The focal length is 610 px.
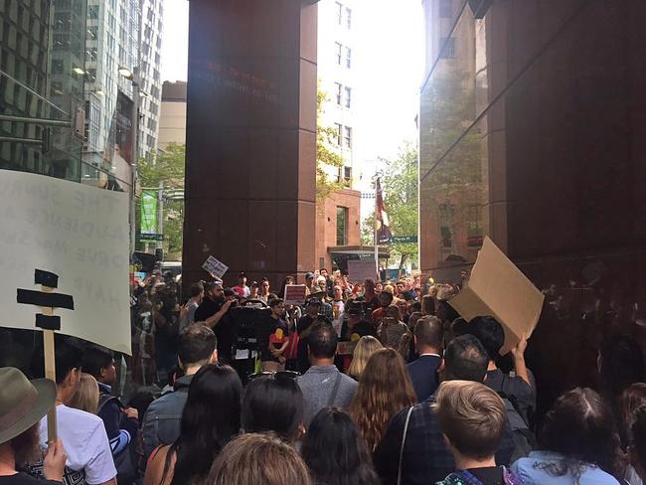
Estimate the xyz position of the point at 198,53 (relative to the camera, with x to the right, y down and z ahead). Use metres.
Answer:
(-3.47, -5.26, 17.02)

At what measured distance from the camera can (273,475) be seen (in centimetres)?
162

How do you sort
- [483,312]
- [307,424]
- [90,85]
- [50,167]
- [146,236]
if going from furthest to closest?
[146,236]
[90,85]
[50,167]
[483,312]
[307,424]

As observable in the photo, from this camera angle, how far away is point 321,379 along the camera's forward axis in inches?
161

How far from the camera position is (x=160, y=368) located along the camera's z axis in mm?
10039

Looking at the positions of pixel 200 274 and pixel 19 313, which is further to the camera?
pixel 200 274

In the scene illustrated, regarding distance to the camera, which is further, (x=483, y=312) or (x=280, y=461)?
(x=483, y=312)

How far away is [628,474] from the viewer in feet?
8.91

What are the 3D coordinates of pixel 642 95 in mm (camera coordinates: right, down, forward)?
(2407, -1104, 4613)

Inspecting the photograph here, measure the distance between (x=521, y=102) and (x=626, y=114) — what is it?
2.61 m

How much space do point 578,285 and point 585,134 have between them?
54.4 inches

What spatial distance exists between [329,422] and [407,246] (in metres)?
60.7

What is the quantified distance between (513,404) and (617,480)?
134cm

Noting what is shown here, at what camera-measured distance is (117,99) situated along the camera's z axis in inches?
716

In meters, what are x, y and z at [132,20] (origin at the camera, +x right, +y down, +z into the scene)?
(-6.54, -7.64, 21.06)

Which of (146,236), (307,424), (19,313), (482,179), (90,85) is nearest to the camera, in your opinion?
(19,313)

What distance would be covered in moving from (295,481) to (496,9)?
325 inches

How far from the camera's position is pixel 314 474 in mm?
2580

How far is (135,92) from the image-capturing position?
2056 centimetres

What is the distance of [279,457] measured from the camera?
1.67 metres

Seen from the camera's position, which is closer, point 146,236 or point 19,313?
point 19,313

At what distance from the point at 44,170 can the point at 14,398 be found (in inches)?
382

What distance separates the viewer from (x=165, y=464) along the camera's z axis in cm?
287
